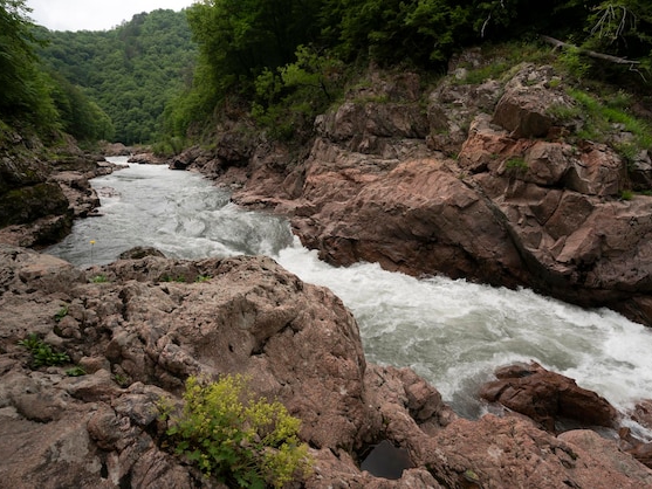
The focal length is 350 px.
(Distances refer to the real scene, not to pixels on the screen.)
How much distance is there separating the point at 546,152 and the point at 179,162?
38.7 meters

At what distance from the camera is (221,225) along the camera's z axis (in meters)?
16.9

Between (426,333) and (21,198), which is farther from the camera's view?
(21,198)

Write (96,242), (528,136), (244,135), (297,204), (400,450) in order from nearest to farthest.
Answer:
(400,450)
(528,136)
(96,242)
(297,204)
(244,135)

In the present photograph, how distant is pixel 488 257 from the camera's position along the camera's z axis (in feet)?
36.2

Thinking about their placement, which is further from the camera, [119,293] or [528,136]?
[528,136]

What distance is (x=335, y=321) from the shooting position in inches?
205

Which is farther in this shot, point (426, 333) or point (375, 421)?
point (426, 333)

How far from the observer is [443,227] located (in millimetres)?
11569

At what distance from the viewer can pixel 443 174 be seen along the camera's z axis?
12306 millimetres

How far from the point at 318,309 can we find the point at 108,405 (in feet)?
9.51

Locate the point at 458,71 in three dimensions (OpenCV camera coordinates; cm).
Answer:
(590, -770, 1530)

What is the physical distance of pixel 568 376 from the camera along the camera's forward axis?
7411mm

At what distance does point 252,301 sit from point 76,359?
6.53 feet

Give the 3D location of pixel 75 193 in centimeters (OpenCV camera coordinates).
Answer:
(-1331, -271, 1863)

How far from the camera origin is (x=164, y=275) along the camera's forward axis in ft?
20.4

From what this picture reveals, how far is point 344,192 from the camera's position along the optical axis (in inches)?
604

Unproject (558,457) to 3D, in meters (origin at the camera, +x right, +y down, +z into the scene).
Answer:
(2.65, 2.43, 3.89)

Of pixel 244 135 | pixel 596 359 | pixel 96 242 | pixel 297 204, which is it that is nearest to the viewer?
pixel 596 359

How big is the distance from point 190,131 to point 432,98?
4292 cm

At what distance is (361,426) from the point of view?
4.20 m

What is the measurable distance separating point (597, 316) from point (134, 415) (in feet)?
37.0

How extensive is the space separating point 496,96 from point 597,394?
10.7m
